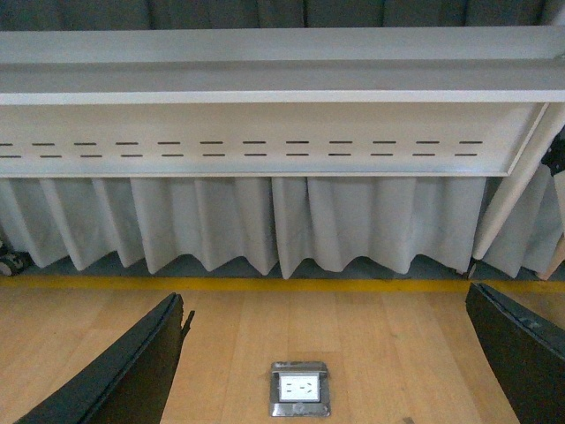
checking depth order, the point at column 381, row 382 or the point at column 382, row 204 nearer the camera?
Answer: The point at column 381, row 382.
Work out how far the point at column 72, row 155 is from the point at column 381, row 172.
Answer: ~71.0 cm.
What's the difference between how far the point at column 260, row 254 is and how far the point at column 381, row 172 is from the camera?
Answer: ~15.9 cm.
What is the distance between the camera and the point at column 72, row 155?
Answer: ~80.3 cm.
how far apart the point at column 353, row 362 and the point at column 382, row 204
Answer: ~37.6 cm.
What's the depth of the point at column 362, row 152 in this frame?
Answer: ~78.3 cm.
